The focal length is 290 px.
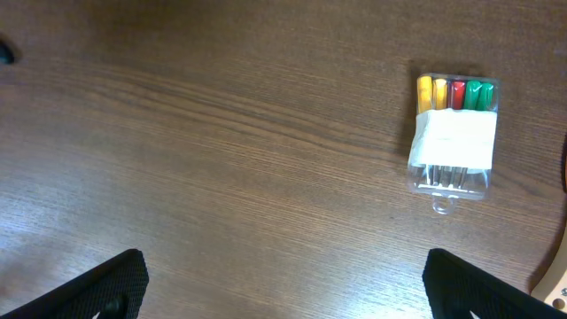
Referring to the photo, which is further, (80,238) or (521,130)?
(80,238)

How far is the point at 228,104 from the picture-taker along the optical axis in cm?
30.7

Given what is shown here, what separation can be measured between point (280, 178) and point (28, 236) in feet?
1.015

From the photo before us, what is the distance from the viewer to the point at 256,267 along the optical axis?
31.0cm

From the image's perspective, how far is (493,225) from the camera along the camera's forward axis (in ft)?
0.927

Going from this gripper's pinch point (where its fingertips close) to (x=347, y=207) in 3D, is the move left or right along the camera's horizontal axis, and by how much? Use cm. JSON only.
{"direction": "right", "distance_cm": 6.9}

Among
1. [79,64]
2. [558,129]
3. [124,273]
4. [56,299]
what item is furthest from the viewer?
[79,64]

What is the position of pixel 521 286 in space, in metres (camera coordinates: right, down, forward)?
(0.238, 0.127, 0.282)

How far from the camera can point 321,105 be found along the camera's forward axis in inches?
11.65

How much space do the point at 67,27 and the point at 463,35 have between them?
424 mm

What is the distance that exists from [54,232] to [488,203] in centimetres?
47.7

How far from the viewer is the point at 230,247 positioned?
0.312 meters

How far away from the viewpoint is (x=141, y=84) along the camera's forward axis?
0.316 metres

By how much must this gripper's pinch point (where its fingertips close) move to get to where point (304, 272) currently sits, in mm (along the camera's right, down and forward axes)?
(25, 86, 210)

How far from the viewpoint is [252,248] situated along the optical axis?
0.310 meters

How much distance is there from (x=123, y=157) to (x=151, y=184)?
4.5cm

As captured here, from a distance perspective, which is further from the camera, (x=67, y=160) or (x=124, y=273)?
(x=67, y=160)

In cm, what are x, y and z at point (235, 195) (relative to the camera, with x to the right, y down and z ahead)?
(-4.9, 4.0, 30.9)

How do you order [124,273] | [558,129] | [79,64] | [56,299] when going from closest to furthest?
[56,299]
[124,273]
[558,129]
[79,64]

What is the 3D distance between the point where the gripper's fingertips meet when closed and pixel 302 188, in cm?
20.8

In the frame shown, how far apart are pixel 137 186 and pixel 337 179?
221 mm

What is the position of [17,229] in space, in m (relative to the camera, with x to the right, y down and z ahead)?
(-0.314, 0.085, 0.339)

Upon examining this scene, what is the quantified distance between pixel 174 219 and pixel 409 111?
274mm

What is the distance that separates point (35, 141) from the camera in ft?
1.090

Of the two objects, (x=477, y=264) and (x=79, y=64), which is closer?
(x=477, y=264)

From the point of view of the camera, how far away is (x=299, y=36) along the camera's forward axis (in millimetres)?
296

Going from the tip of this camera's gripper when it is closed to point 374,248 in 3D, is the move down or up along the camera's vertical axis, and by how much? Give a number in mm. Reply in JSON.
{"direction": "down", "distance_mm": 58}
